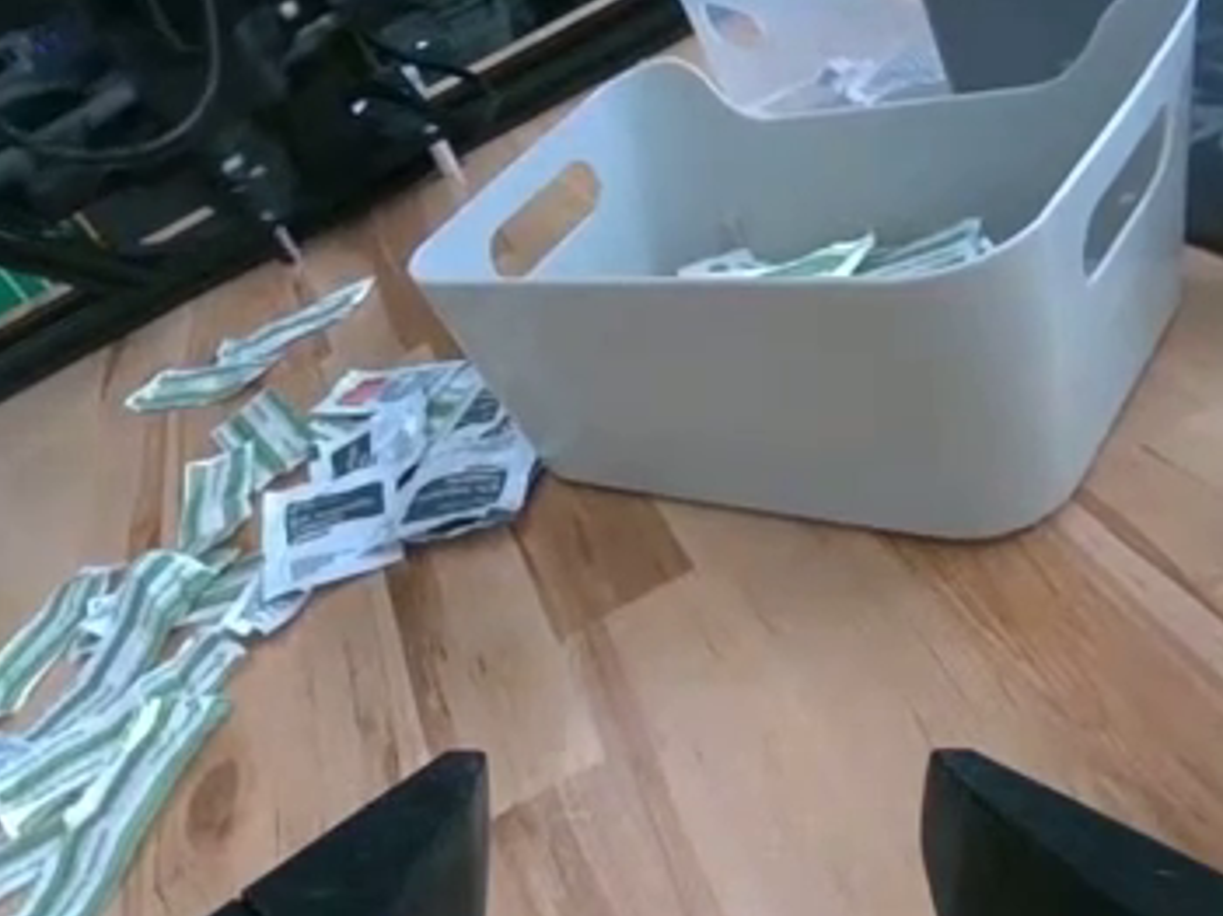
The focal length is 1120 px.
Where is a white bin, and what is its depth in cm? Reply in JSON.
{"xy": [885, 403], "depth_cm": 25.8}
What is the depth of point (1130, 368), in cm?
29.3
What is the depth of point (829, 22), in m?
0.510
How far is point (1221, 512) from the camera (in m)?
0.262
